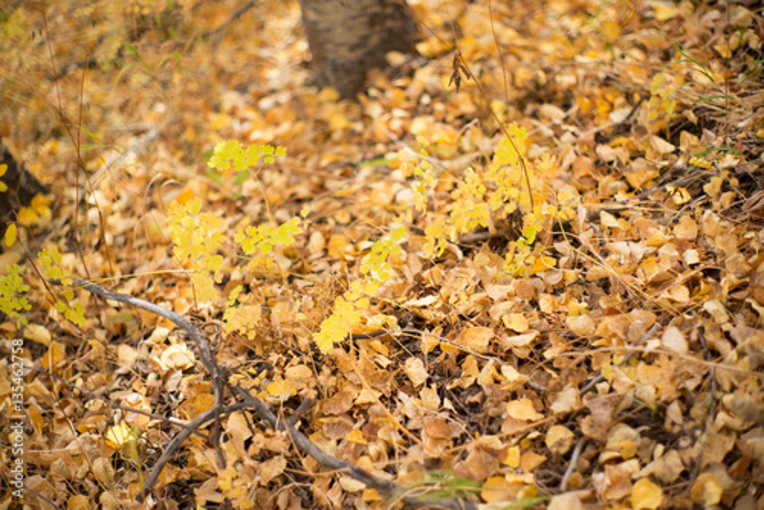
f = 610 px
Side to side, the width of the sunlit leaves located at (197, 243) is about fifty-six millimetres.
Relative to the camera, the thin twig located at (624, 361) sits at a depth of five hundred eighty-one millimetres.
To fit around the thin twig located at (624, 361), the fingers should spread four millimetres.
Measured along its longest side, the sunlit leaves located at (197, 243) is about one hundred twelve millimetres.
